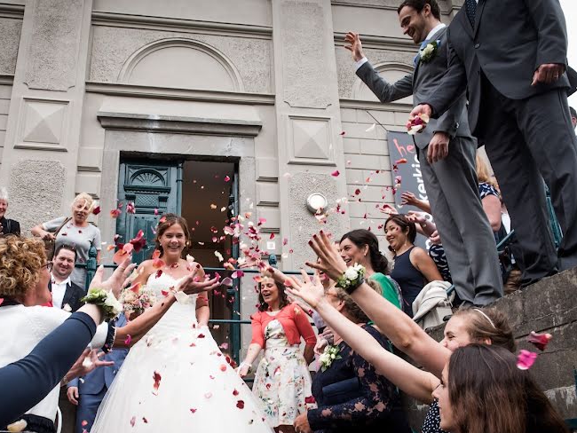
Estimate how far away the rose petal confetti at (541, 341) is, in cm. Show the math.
Edges: (528, 333), (548, 345)
Actual size ≈ 8.3 cm
Size in the image = √((548 - 528)² + (345 - 333)²) = 23 px
Focal length ≈ 550 px
Depth = focal length · actual size / size in the image = 550 · 8.3 / 23 = 198.5 cm
